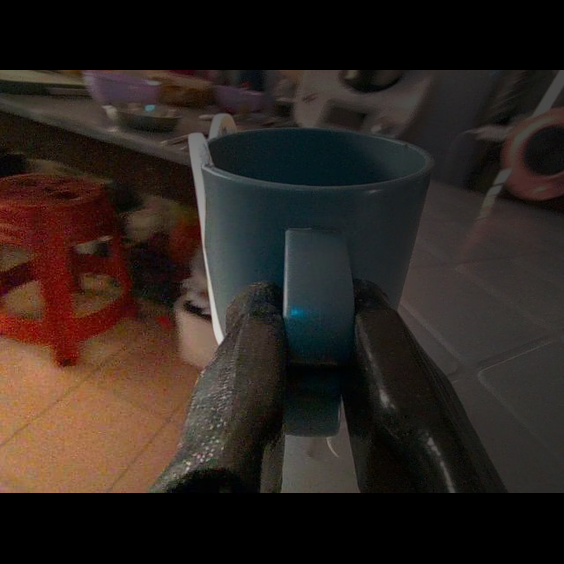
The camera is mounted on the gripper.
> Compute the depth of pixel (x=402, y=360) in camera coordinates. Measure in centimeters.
Pixel (x=402, y=360) sits about 6.3 cm away.
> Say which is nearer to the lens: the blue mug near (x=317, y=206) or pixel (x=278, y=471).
Pixel (x=278, y=471).
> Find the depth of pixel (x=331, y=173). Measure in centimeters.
About 16.2 cm.
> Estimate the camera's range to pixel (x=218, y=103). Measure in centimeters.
The depth is 96.9 cm.
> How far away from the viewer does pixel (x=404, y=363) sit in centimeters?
About 6.2 cm from the camera.
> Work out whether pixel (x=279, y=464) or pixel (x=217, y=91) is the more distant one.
Pixel (x=217, y=91), I'd say.
